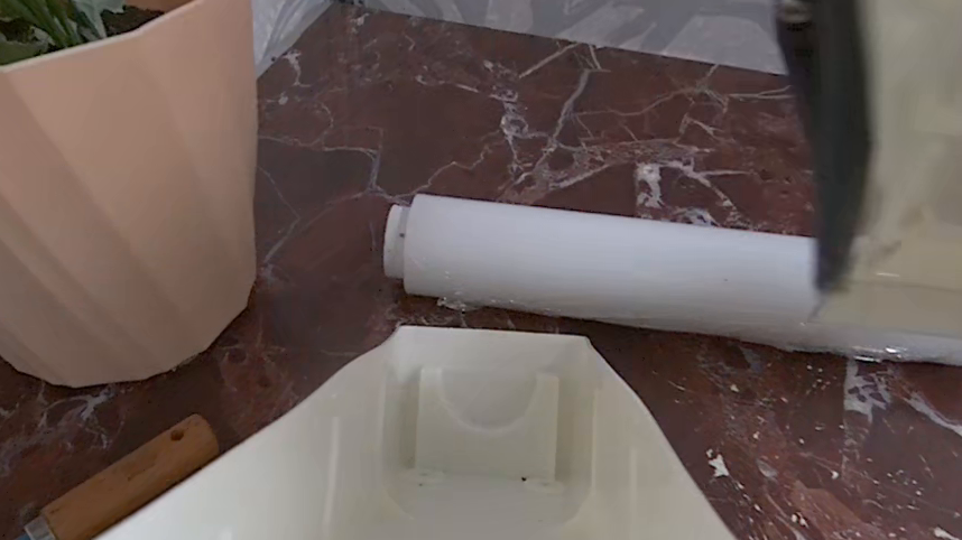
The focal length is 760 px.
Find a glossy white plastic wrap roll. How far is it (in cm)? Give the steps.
Position in the image: (637, 272)
Edges: (679, 330), (693, 226)
Size in pixels = sqrt((693 - 679)**2 + (330 - 226)**2) = 105 px
True size ~ 5.5 cm
Distance = focal length * true size / size in pixels = 760 * 5.5 / 105 = 39.8 cm
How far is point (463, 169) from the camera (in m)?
0.547
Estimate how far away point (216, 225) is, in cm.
37.5
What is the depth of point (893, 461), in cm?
37.1
